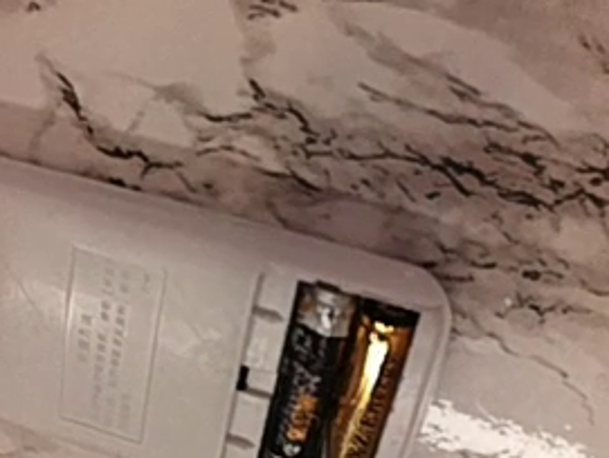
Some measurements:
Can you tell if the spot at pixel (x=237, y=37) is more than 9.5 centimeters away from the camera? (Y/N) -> Y
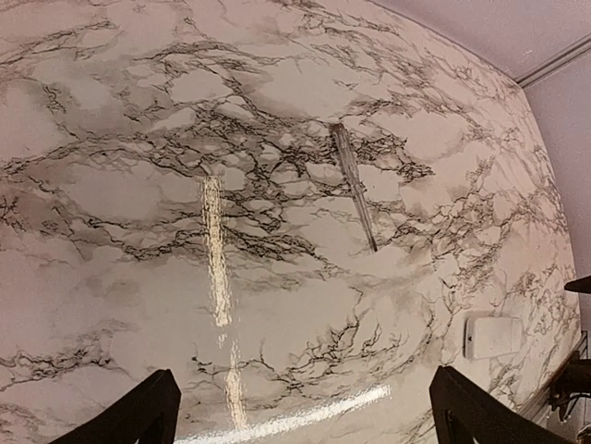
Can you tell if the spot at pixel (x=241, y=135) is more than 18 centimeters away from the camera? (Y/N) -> Y
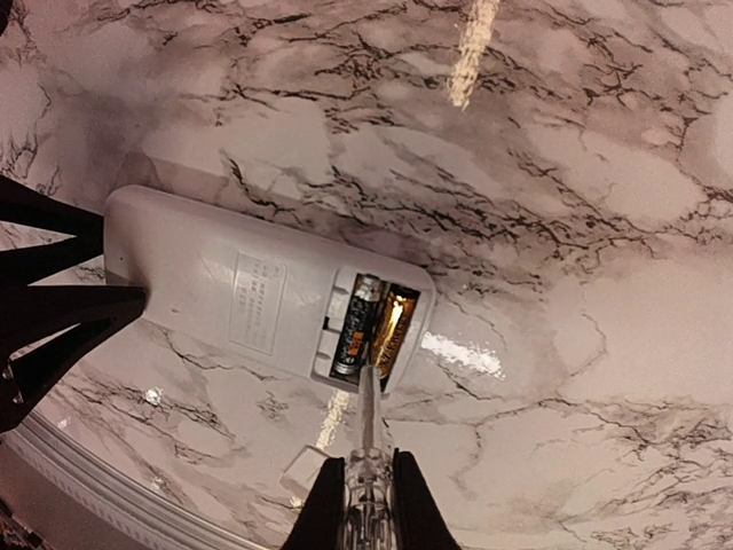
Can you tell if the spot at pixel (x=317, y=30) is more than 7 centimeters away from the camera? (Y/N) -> Y
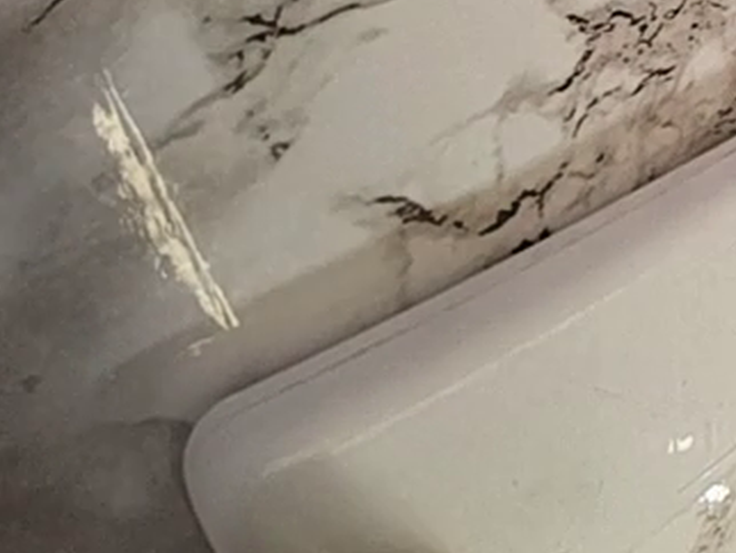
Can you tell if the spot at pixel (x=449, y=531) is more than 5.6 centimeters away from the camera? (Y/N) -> Y
